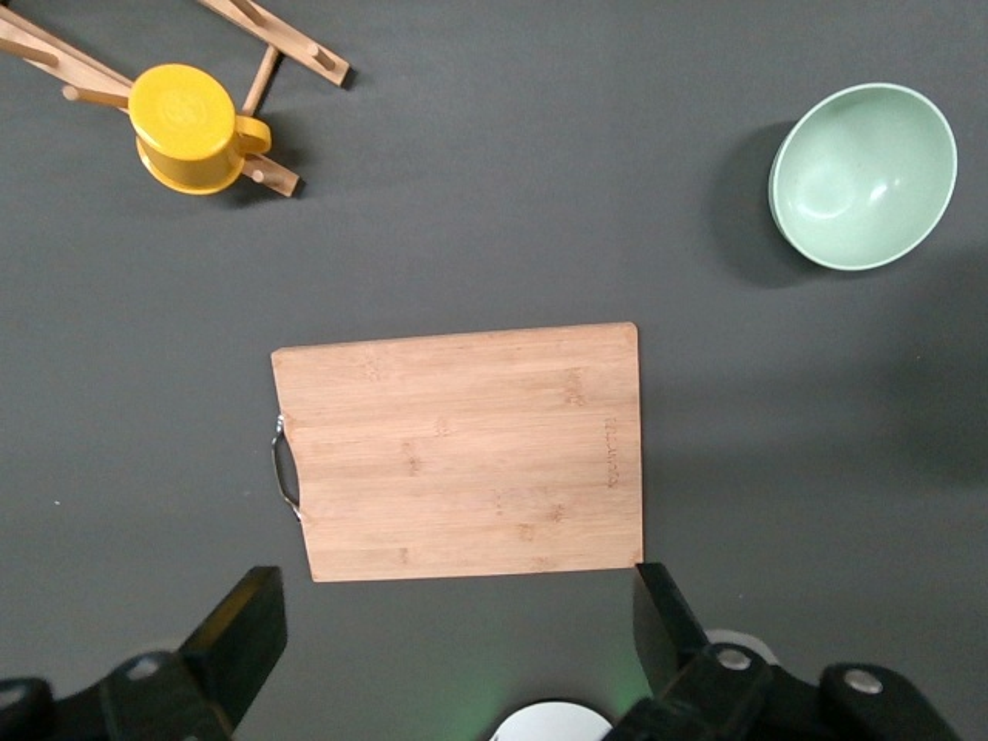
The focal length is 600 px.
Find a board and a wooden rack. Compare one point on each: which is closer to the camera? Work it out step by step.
Board: pixel (465, 450), depth ≈ 55.6 cm
Wooden rack: pixel (287, 39), depth ≈ 46.7 cm
Compare the depths: 46.7 < 55.6
Answer: wooden rack
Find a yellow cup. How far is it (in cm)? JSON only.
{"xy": [189, 128], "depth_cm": 41.3}
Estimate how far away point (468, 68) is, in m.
0.490
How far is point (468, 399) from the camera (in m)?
0.544
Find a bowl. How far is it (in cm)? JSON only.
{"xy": [865, 176], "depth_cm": 48.6}
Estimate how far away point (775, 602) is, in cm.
59.5
